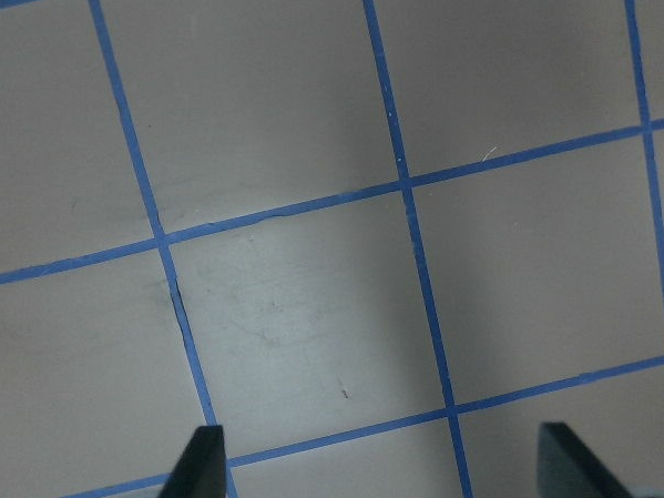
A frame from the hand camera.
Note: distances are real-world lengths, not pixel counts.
Now find how far the spot at [421, 473] is from the spot at [312, 328].
Around 195 millimetres.
What's the range from the camera to the spot at [404, 204]?
Around 497 millimetres.
Between the spot at [426, 79] and the spot at [404, 204], what's the distance?
Around 119 millimetres.
The spot at [421, 473] is how far from the camera?
Around 537 millimetres.
